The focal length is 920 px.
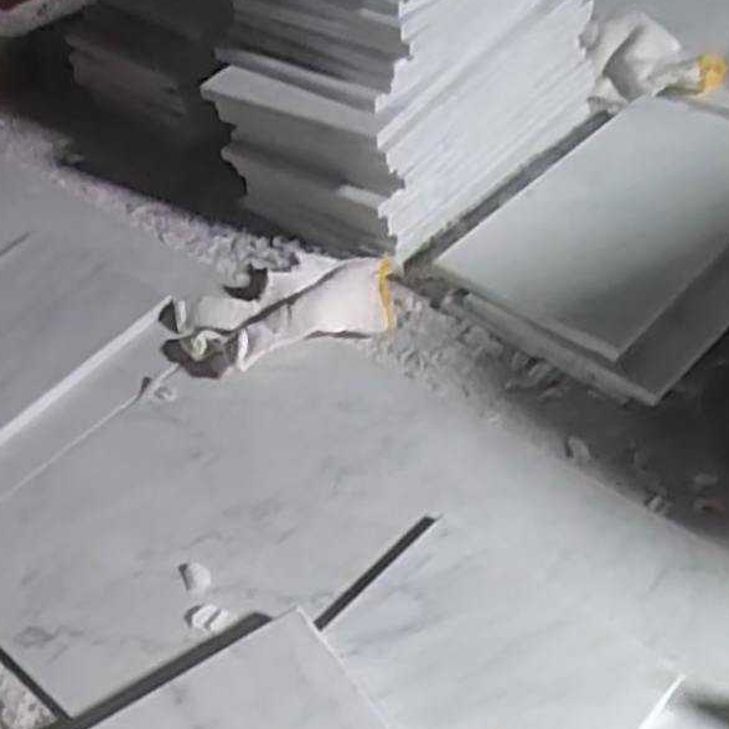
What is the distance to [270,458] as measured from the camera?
578 mm

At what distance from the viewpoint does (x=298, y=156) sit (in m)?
0.702

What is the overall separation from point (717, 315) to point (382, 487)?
273 millimetres

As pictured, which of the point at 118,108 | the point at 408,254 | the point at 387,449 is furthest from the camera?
the point at 118,108

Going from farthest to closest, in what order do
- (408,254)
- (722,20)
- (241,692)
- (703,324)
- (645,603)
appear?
(722,20)
(408,254)
(703,324)
(645,603)
(241,692)

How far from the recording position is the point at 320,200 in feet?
2.373

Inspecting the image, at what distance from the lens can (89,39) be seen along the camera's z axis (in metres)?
0.899

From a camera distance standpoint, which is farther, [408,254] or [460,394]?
[408,254]

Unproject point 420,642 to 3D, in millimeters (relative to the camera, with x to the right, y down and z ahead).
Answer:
(29, 146, 471)

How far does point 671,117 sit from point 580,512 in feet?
1.430

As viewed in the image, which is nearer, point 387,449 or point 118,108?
point 387,449

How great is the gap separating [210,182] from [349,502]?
0.406 m

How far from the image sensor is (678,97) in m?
0.871

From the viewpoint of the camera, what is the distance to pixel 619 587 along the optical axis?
0.504 m

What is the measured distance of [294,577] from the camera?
0.516 m

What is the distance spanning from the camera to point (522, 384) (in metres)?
0.635

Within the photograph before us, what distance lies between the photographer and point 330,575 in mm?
515

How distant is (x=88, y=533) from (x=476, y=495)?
236 mm

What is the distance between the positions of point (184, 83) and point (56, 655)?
52.5 cm

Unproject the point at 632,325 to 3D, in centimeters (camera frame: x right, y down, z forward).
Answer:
(18.3, -2.5, 64.7)

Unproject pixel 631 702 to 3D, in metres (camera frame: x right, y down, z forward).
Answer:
(0.132, 0.168, 0.453)

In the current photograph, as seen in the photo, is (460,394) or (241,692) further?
(460,394)

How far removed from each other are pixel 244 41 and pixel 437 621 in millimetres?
458
